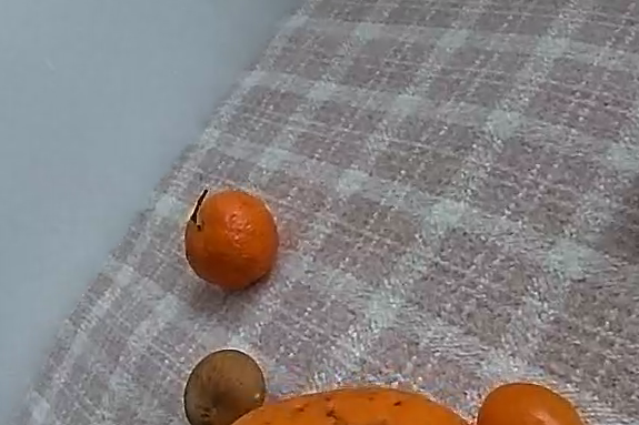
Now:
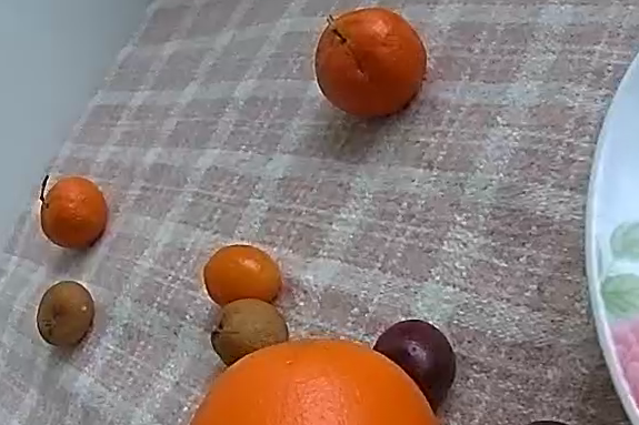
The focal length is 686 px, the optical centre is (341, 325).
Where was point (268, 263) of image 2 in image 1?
[572, 420]
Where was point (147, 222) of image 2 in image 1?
[348, 283]
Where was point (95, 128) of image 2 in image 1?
[253, 117]
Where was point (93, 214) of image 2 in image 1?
[263, 251]
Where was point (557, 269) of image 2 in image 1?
out of view
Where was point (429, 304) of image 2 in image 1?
out of view
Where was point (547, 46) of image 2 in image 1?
out of view
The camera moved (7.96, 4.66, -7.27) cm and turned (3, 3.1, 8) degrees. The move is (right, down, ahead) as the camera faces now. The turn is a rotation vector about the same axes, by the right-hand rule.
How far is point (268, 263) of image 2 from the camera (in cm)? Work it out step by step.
Same point in image 1: (572, 420)
Lens distortion: too large to triangulate
Estimated depth ≈ 23.7 cm
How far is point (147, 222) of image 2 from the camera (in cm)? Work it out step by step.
Same point in image 1: (348, 283)
Lens distortion: too large to triangulate
Estimated depth ≈ 31.3 cm
